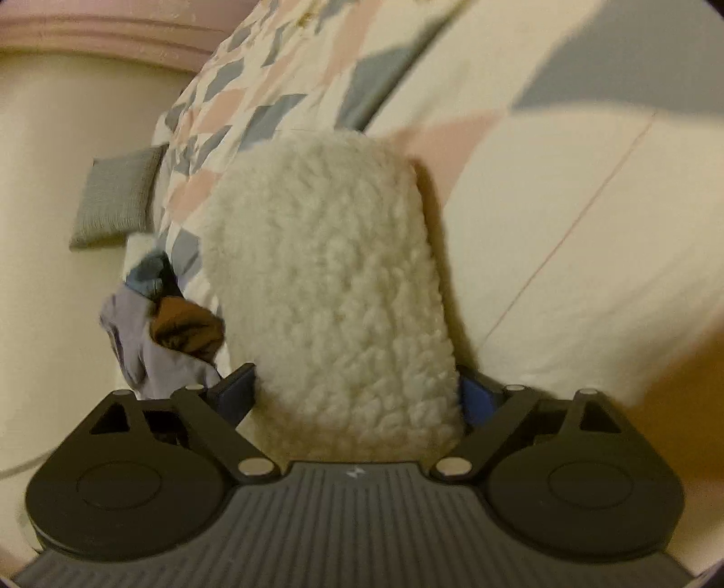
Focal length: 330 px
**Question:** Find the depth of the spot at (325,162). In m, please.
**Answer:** 0.128 m.

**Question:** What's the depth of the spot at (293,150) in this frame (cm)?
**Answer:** 13.1 cm.

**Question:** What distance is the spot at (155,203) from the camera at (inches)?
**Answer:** 41.2 in.

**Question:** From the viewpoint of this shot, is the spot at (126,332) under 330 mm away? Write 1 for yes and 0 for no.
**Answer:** 0

